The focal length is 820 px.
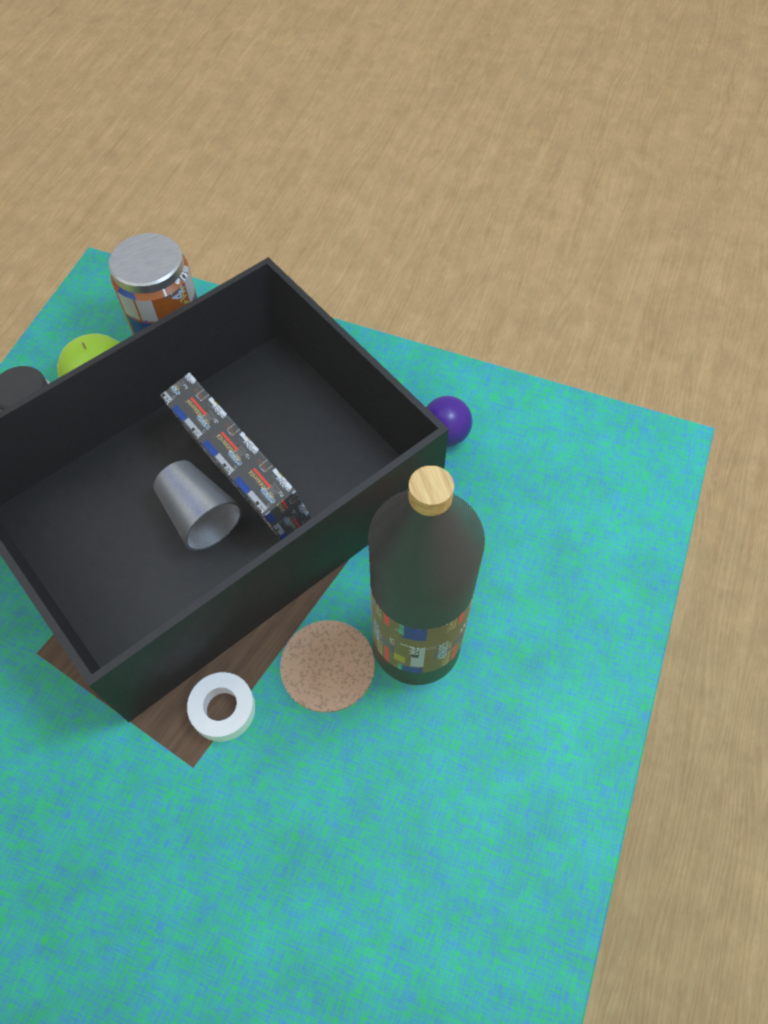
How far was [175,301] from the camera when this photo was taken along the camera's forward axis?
88.1 centimetres

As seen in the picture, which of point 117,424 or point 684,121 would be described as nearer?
point 117,424

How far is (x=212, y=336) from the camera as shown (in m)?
0.929

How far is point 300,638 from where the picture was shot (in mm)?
818

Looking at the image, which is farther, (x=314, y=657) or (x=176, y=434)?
(x=176, y=434)

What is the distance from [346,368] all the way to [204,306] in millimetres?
167

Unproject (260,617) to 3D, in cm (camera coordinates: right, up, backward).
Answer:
(-12.3, -10.5, -81.5)

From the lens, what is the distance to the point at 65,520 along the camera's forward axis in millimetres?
884

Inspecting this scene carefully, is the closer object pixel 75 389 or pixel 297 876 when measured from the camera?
pixel 297 876

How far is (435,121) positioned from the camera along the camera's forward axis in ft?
8.306

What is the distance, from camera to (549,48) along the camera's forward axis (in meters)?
2.707

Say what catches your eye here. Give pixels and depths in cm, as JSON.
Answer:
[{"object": "cup", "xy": [195, 501], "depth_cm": 81.9}, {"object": "coaster", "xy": [327, 666], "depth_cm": 80.4}]

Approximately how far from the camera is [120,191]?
2.386 metres

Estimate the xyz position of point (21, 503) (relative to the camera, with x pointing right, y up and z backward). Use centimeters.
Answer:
(-39.6, 0.9, -89.4)

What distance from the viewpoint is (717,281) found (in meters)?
2.211

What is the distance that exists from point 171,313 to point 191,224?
1.604 m

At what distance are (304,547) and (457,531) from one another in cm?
23.0

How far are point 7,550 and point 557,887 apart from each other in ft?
1.873
